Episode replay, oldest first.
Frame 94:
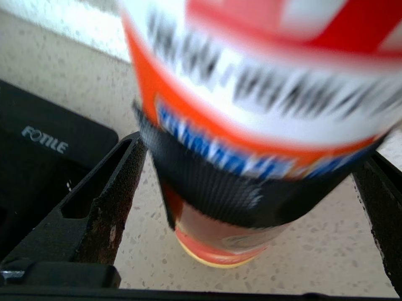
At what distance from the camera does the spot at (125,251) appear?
0.158 m
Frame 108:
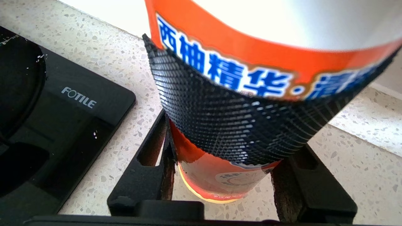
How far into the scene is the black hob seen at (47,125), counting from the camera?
0.152 m
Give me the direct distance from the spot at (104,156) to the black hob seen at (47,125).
0.050 m
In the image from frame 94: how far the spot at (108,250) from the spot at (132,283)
0.081 m
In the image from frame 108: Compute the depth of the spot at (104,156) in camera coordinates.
0.150 m
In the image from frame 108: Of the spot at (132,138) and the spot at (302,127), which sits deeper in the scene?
the spot at (132,138)
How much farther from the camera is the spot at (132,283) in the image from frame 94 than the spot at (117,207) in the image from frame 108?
0.078 m
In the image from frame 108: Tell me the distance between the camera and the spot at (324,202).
0.074 m
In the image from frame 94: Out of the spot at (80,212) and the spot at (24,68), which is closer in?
the spot at (80,212)
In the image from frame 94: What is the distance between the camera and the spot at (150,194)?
0.174 m
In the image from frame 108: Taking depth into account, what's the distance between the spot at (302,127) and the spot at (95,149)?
0.140 m
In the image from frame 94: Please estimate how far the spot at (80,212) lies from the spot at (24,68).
0.180 m
